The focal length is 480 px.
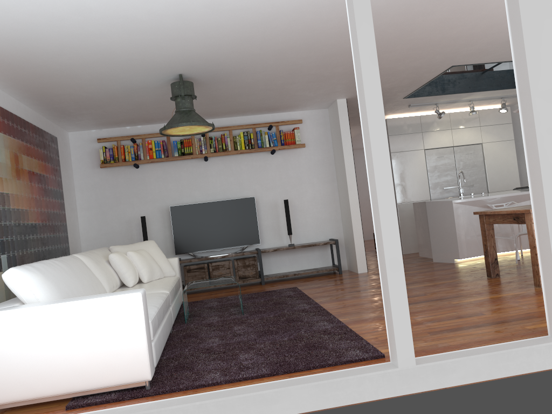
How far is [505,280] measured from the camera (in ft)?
16.4

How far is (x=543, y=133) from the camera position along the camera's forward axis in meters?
2.40

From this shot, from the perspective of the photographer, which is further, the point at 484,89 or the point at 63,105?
the point at 484,89

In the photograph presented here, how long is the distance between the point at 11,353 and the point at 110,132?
4.73 metres

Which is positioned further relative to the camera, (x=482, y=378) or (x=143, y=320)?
(x=143, y=320)

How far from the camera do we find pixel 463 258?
6.61 m

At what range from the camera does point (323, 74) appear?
5516 millimetres

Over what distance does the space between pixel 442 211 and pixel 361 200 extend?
20.9 feet

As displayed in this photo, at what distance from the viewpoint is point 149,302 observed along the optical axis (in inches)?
145

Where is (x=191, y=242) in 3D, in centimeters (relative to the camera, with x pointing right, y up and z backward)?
(-121, -51, -687)

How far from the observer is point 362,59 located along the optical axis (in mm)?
2287

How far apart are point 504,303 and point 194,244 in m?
4.22

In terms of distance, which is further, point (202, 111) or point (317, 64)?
point (202, 111)

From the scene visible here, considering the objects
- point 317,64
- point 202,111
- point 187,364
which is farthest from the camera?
point 202,111

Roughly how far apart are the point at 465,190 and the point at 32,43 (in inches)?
290

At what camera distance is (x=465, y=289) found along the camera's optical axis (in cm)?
475

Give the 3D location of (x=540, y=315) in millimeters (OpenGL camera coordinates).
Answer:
(1936, -791, -3501)

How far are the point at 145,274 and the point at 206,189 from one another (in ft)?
7.62

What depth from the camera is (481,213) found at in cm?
518

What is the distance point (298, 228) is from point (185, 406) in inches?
202

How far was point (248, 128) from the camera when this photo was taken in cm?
710

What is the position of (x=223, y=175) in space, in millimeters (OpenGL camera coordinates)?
(-778, 472, -7153)

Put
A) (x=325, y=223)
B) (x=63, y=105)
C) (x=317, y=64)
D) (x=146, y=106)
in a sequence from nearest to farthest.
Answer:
(x=317, y=64) → (x=63, y=105) → (x=146, y=106) → (x=325, y=223)
